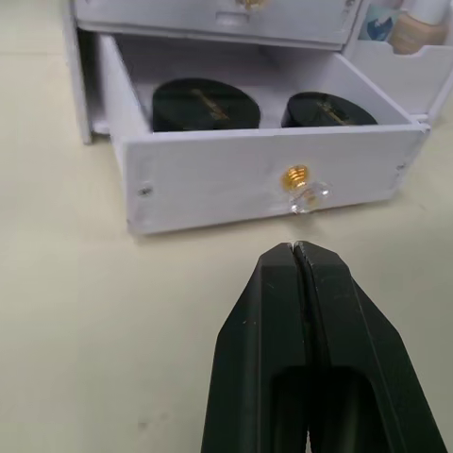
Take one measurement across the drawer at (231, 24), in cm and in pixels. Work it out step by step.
Physical size ≈ 16.1 cm
Edge pixels: (78, 24), (353, 24)
Size in the image = 353 - 78 = 275 px
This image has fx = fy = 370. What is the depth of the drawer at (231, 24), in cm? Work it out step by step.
Depth = focal length · physical size / size in the image = 370 · 16.1 / 275 = 21.7 cm
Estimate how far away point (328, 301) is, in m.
0.067
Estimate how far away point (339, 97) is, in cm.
23.7
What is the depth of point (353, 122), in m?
0.215
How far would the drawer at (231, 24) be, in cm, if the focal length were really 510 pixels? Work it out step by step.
Depth = focal length · physical size / size in the image = 510 · 16.1 / 275 = 29.9 cm
